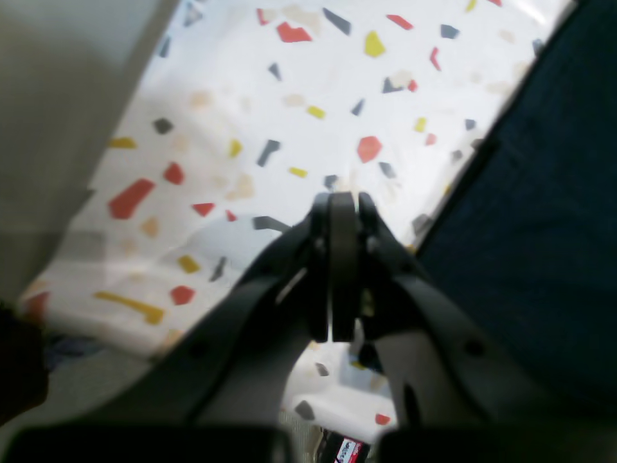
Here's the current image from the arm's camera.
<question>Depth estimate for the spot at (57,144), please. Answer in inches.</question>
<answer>Roughly 6.5 in</answer>
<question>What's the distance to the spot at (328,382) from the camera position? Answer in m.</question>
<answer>Roughly 0.170 m</answer>
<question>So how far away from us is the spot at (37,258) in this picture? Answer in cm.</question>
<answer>Roughly 16.8 cm</answer>
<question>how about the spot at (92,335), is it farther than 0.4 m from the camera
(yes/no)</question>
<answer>No</answer>
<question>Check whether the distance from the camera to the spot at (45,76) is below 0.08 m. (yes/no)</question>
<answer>No</answer>
